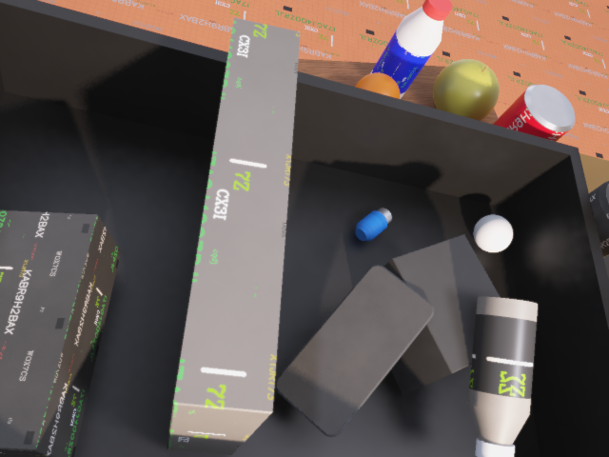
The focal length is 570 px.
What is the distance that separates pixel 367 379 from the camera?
47.0cm

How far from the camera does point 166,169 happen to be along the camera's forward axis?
1.904 feet

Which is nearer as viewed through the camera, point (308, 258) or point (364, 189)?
point (308, 258)

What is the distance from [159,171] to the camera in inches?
22.70

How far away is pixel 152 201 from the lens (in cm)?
55.9

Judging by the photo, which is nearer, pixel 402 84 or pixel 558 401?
pixel 558 401

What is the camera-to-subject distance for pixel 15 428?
36.0cm

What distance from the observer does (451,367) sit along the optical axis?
0.47 m

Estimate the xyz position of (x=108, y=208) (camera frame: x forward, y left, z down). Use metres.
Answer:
(0.541, 0.186, -0.019)

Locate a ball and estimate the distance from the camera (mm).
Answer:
(493, 233), 631 mm

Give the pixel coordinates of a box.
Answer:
[240,249]

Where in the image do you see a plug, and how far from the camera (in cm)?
[373,224], 60.1 cm

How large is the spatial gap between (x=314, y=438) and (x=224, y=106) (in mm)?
298

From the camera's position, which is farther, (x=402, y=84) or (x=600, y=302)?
(x=402, y=84)

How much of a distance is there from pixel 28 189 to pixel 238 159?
252mm

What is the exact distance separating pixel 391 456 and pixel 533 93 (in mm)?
414

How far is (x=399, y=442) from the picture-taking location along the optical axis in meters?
0.53

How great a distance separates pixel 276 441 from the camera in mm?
492

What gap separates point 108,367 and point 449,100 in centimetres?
49.5

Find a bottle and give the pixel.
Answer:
(501, 372)

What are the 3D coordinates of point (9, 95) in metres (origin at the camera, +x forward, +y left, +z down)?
(0.563, 0.292, -0.131)
